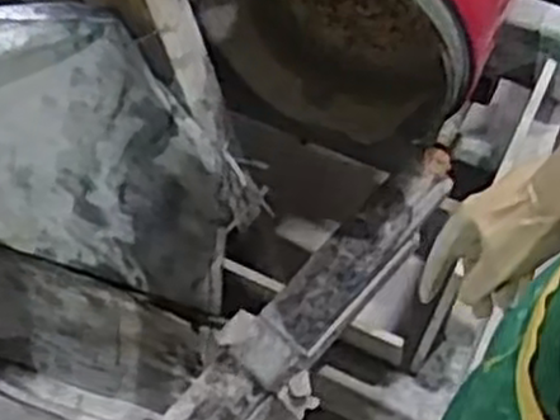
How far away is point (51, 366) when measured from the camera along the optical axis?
4.426 ft

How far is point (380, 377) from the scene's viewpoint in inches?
45.75

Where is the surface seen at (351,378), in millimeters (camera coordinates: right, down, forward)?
(84, 199, 1162)

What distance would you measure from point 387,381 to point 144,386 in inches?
13.71

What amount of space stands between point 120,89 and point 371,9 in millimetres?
259

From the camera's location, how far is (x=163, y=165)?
97.0 cm

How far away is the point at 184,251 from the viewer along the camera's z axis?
1125 millimetres

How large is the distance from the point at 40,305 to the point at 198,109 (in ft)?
1.49

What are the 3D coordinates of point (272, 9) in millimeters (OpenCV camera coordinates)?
(-8, -206, 974)

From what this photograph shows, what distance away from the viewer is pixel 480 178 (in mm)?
1322

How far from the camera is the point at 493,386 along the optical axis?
0.45 meters

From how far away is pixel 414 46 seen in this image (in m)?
0.95

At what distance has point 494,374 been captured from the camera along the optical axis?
45.4cm

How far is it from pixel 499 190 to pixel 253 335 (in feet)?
1.39

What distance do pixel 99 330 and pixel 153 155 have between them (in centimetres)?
38.5

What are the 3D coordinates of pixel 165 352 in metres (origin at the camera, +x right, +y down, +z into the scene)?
(-0.146, 0.180, 1.247)

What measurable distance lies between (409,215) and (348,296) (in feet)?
0.36

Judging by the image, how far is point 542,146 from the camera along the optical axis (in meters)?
1.15
